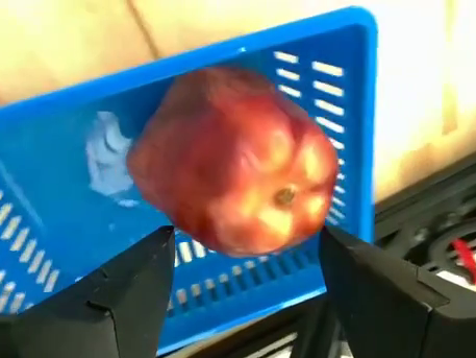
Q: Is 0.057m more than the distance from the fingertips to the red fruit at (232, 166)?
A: Yes.
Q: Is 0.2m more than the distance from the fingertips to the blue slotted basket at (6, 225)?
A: Yes.
